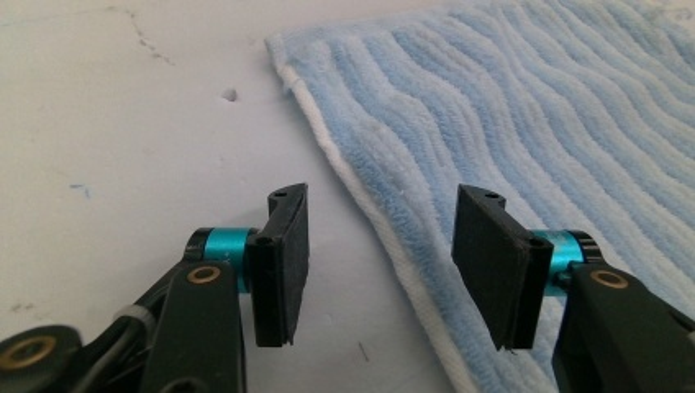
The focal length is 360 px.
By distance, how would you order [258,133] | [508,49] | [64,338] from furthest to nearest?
[508,49] > [258,133] > [64,338]

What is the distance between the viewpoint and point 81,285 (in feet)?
0.308

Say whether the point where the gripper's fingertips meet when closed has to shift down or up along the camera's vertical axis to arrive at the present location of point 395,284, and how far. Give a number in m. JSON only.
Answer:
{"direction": "down", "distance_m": 0.019}

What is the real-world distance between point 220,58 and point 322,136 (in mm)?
56

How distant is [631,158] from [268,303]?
0.175m

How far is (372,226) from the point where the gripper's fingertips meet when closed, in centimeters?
0.6

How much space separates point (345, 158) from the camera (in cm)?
13.1

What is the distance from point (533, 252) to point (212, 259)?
6.3cm

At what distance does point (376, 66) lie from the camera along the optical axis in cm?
16.0

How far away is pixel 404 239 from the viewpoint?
4.64 inches

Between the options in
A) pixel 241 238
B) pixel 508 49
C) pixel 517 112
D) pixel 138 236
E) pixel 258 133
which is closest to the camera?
pixel 241 238

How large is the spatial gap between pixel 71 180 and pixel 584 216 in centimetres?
17.9

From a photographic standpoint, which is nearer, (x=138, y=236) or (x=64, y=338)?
(x=64, y=338)

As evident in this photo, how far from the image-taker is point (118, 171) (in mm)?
113

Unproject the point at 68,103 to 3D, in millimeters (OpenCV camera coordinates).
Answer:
(-97, -32, 122)

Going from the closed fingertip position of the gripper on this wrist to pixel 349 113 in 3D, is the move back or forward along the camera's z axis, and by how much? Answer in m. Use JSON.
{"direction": "forward", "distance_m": 0.029}

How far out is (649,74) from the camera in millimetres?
200

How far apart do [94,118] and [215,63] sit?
0.049 metres

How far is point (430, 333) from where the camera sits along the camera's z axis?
10.3 centimetres

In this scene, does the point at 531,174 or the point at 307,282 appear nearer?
the point at 307,282

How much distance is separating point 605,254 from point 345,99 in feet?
0.373

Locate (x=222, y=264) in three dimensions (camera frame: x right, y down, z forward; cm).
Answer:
(-2.4, 1.3, 6.8)

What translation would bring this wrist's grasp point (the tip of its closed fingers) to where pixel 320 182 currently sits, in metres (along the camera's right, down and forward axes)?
(-0.019, -0.012, 0.010)

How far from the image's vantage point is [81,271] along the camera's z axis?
0.314ft

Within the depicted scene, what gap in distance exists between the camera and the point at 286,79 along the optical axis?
0.147m

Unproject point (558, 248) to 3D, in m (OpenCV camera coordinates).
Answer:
(0.044, 0.011, 0.074)

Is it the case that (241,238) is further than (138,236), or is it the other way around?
(138,236)
